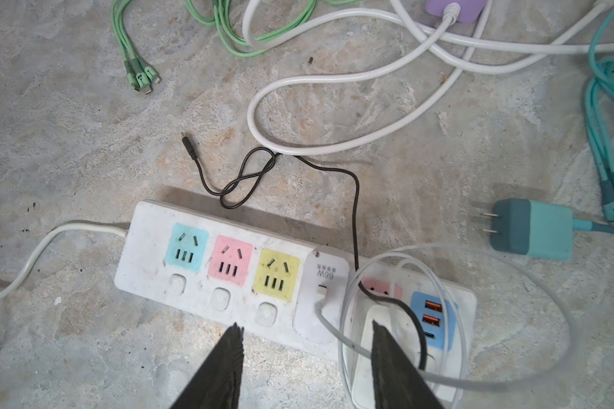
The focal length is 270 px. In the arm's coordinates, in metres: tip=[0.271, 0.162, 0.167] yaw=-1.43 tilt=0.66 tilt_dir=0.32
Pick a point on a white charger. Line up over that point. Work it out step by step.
White charger: pixel (324, 292)
Where the gripper would land: (319, 300)
Gap right in the picture ≈ 0.003 m
Gap up in the picture ≈ 0.005 m
Picture right, in the arm's axes = (cos(yaw), sin(yaw)) = (cos(-1.43), sin(-1.43)) = (0.140, -0.990)
Picture up, in the arm's axes = (-sin(yaw), cos(yaw)) = (0.990, 0.140)
Move = gap right × picture right + gap up × picture up = 0.003 × (0.140, -0.990) + 0.005 × (0.990, 0.140) = (0.005, -0.002) m
Target = tip + move = (0.271, 0.162) + (0.005, -0.002) = (0.276, 0.160) m
Length of the move = √(0.005² + (-0.002)²) = 0.005 m
Already lined up (within 0.02 m)? 0.005 < 0.02, so yes
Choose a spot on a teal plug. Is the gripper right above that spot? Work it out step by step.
Teal plug: pixel (531, 228)
Where the gripper would land: (319, 300)
Gap right in the picture ≈ 0.161 m
Gap up in the picture ≈ 0.042 m
Picture right, in the arm's axes = (cos(yaw), sin(yaw)) = (cos(-1.43), sin(-1.43)) = (0.140, -0.990)
Picture up, in the arm's axes = (-sin(yaw), cos(yaw)) = (0.990, 0.140)
Move = gap right × picture right + gap up × picture up = 0.161 × (0.140, -0.990) + 0.042 × (0.990, 0.140) = (0.064, -0.154) m
Target = tip + move = (0.271, 0.162) + (0.064, -0.154) = (0.335, 0.008) m
Length of the move = √(0.064² + (-0.154)²) = 0.167 m
Lined up (within 0.02 m)? 0.167 ≥ 0.02, so no
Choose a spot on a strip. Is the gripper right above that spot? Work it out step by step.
Strip: pixel (154, 263)
Where the gripper would land: (319, 300)
Gap right in the picture ≈ -0.151 m
Gap up in the picture ≈ 0.017 m
Picture right, in the arm's axes = (cos(yaw), sin(yaw)) = (cos(-1.43), sin(-1.43)) = (0.140, -0.990)
Picture up, in the arm's axes = (-sin(yaw), cos(yaw)) = (0.990, 0.140)
Move = gap right × picture right + gap up × picture up = -0.151 × (0.140, -0.990) + 0.017 × (0.990, 0.140) = (-0.004, 0.152) m
Target = tip + move = (0.271, 0.162) + (-0.004, 0.152) = (0.267, 0.314) m
Length of the move = √((-0.004)² + 0.152²) = 0.152 m
Lined up (within 0.02 m)? 0.152 ≥ 0.02, so no
